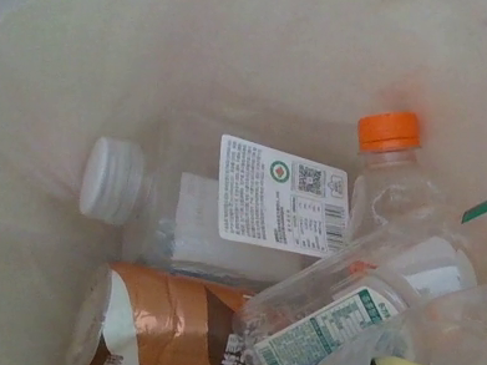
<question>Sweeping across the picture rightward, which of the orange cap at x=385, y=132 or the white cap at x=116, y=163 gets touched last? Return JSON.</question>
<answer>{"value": "the orange cap"}</answer>
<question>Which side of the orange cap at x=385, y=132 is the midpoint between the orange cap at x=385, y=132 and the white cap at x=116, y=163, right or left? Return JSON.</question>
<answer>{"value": "left"}</answer>
